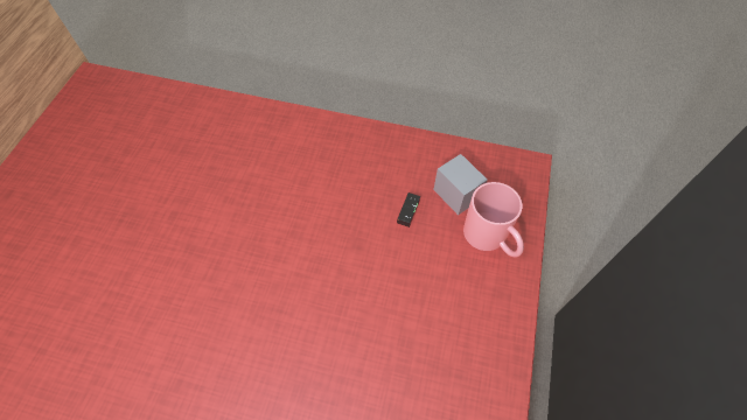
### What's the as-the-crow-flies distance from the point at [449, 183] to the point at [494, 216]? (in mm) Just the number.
106

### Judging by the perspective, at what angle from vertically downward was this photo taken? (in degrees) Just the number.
31

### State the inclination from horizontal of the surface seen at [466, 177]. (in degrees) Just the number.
0

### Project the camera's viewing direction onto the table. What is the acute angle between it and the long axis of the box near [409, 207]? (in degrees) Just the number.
21

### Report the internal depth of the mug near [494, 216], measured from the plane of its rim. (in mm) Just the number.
91

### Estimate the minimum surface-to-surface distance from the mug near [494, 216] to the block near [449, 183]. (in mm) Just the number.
14

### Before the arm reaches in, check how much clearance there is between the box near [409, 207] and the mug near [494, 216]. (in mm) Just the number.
90

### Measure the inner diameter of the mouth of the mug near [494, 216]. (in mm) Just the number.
74

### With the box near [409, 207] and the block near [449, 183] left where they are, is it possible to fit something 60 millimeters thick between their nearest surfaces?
no

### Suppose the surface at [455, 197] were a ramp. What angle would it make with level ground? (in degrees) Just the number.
90

